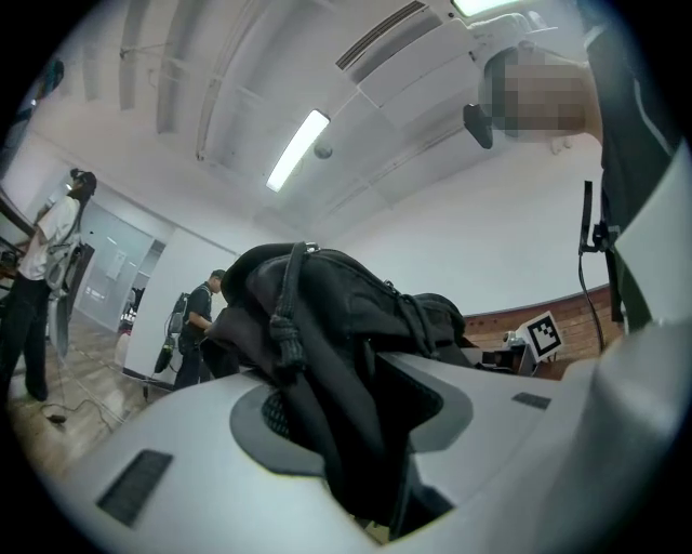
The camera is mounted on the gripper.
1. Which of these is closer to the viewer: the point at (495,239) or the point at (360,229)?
The point at (495,239) is nearer.
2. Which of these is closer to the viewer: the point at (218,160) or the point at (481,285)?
The point at (481,285) is nearer.
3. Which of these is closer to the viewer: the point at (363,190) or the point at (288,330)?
The point at (288,330) is nearer.
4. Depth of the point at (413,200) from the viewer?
I'd estimate 194 cm.
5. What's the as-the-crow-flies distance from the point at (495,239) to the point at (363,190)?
~172 cm
